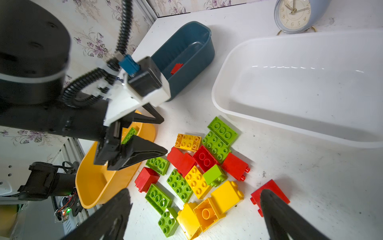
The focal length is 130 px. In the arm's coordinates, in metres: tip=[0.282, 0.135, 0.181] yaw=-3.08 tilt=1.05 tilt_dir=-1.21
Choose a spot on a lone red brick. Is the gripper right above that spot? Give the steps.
Lone red brick: at (275, 187)
Where the gripper would land: (235, 196)
Error right in the image ~ 0.057 m
Error up in the image ~ 0.012 m
Image right, in the arm's axes = (cos(yaw), sin(yaw)) = (cos(-3.08), sin(-3.08)) = (-0.998, -0.062)
Image up, in the arm's axes = (-sin(yaw), cos(yaw)) = (0.062, -0.998)
Move = error right * image right + error up * image up = 0.057 * (-0.998, -0.062) + 0.012 * (0.062, -0.998) = (-0.056, -0.016) m
Goal = tip + move = (0.282, 0.135) + (-0.056, -0.016) = (0.226, 0.119) m
Distance to move = sqrt((-0.056)**2 + (-0.016)**2) = 0.058 m
Lined up (within 0.02 m)? 0.058 >= 0.02, so no
